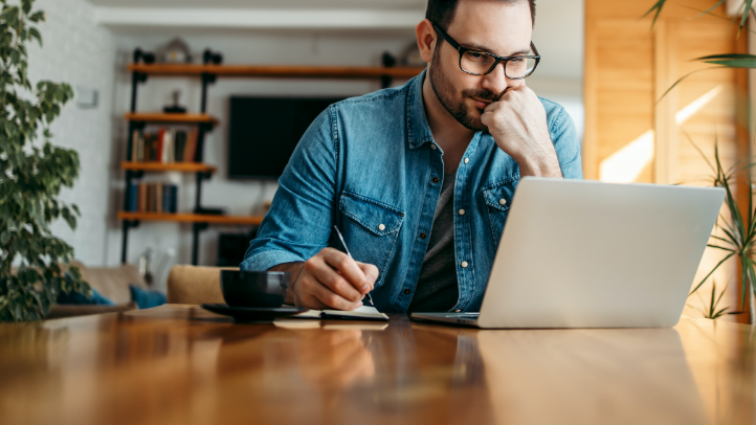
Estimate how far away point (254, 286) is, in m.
0.915
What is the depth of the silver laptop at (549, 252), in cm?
94.1
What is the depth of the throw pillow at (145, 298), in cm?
462.1
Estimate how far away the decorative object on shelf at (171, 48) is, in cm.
618.8
